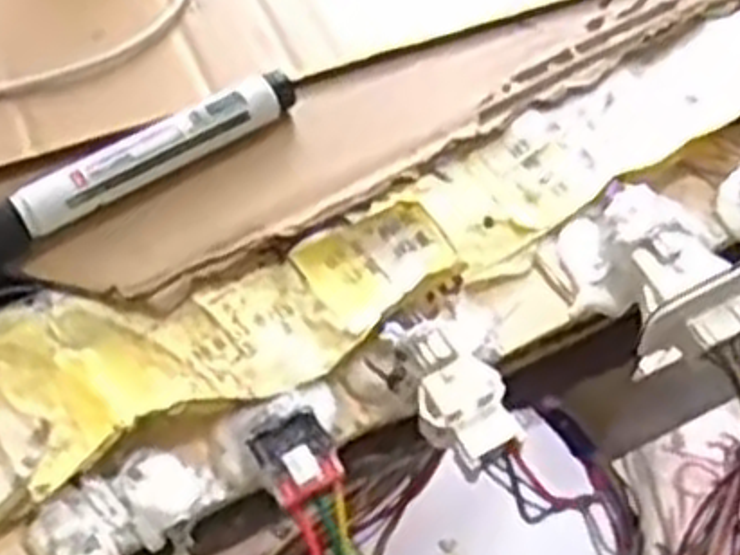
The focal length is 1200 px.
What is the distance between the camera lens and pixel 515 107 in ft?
1.374

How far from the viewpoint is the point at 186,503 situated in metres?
0.344

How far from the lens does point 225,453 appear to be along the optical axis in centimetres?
35.3

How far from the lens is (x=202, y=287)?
0.377 m

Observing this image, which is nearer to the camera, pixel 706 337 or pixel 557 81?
pixel 706 337

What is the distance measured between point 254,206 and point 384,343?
2.76 inches

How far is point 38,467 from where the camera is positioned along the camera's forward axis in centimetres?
34.7

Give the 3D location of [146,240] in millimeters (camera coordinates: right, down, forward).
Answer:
(-71, -12, 384)

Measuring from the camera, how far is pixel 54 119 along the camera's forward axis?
0.407 meters

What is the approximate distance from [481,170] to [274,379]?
0.343 ft

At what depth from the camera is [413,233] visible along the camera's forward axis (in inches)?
15.18

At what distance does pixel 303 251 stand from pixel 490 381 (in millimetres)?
76

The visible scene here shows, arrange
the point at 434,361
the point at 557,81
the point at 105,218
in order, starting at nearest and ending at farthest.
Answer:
the point at 434,361
the point at 105,218
the point at 557,81

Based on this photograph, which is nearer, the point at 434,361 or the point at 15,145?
the point at 434,361

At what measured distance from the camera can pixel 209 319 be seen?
37.2 centimetres

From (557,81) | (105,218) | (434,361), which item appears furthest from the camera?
(557,81)

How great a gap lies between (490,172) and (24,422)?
17.0 centimetres

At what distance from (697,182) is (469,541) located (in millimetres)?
796

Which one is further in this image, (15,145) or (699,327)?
(15,145)

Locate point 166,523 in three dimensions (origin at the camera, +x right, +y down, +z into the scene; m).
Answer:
(-0.056, 0.068, 0.341)

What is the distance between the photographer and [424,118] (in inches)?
16.24

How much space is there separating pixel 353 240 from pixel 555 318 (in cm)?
6.9

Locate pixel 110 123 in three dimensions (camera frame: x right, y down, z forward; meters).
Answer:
(-0.088, -0.052, 0.410)
